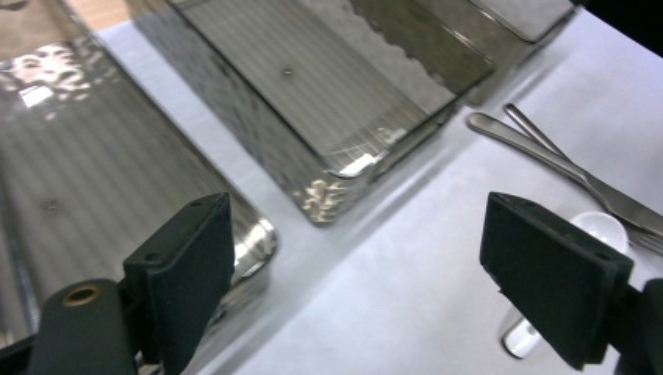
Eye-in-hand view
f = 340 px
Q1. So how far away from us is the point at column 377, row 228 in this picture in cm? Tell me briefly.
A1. Estimated at 24.7 cm.

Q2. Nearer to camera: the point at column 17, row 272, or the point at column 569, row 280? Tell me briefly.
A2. The point at column 569, row 280 is closest.

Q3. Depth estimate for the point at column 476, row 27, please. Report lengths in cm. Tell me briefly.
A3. I'd estimate 27.2 cm.

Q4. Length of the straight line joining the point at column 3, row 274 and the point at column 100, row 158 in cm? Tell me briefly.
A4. Around 8.5 cm, point to point.

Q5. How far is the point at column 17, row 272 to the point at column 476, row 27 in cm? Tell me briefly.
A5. Just about 35.5 cm.

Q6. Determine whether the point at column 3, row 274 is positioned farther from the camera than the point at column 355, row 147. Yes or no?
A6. no

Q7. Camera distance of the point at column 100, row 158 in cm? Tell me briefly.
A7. 23.3 cm from the camera.

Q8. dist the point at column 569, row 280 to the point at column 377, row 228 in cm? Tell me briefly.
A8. That's roughly 18.0 cm.

